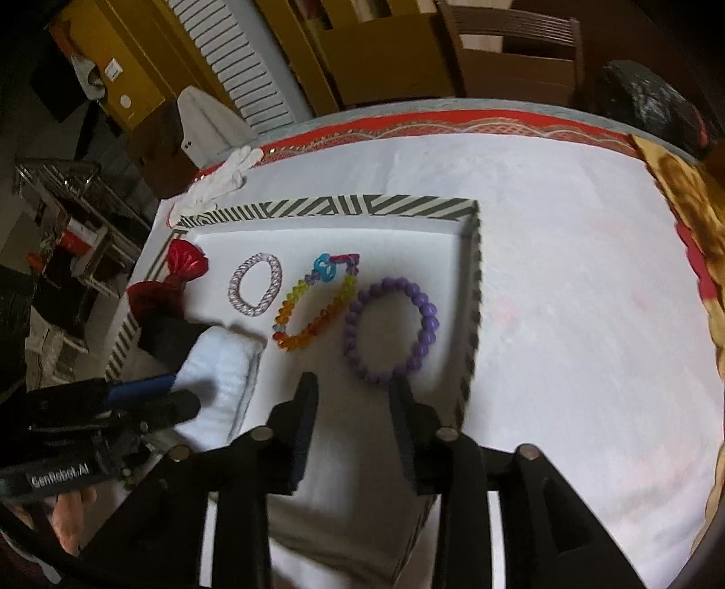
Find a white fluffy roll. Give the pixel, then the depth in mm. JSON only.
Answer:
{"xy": [222, 367], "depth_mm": 168}

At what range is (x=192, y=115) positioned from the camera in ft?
2.041

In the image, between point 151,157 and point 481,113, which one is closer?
point 481,113

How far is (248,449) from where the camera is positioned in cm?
7.0

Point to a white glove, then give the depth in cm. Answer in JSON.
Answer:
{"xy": [222, 181], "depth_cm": 36.0}

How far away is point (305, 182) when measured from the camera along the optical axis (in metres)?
0.291

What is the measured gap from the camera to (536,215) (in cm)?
18.1

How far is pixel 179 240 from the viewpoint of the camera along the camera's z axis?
27.4 centimetres

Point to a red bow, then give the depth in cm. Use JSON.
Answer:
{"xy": [168, 286], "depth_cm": 25.4}

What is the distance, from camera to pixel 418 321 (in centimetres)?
17.3

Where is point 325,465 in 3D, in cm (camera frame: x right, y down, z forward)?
(-1.5, 9.5, 15.0)

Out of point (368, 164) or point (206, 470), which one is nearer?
point (206, 470)

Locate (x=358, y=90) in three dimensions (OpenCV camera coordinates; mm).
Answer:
(23, -647, 630)

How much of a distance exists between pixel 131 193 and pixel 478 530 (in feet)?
9.275

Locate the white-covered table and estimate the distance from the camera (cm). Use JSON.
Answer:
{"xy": [567, 295], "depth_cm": 14.8}

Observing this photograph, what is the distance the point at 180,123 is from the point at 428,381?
1.042m

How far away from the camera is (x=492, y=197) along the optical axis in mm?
202

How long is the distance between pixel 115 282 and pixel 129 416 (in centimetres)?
319.8

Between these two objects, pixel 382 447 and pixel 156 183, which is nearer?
pixel 382 447

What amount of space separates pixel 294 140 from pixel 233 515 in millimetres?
447

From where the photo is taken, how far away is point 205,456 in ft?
0.234
